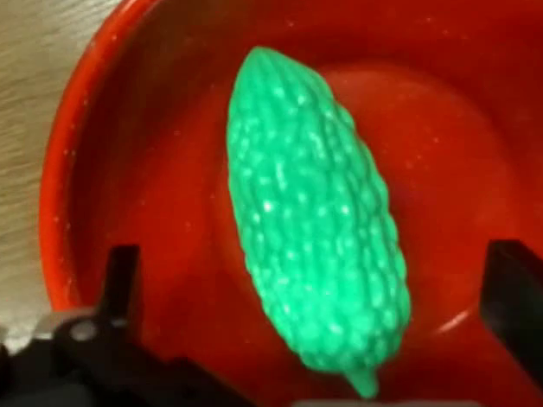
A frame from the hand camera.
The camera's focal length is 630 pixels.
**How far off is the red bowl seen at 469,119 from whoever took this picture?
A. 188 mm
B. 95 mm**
A.

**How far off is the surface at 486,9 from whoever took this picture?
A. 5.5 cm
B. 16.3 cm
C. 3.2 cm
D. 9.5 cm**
B.

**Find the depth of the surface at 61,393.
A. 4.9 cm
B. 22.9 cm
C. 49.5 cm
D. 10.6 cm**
D.

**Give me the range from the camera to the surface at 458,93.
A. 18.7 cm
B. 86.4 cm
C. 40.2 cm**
A.

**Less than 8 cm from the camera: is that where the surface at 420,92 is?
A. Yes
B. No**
B.

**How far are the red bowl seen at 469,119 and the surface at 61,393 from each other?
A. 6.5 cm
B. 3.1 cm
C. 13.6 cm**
C.

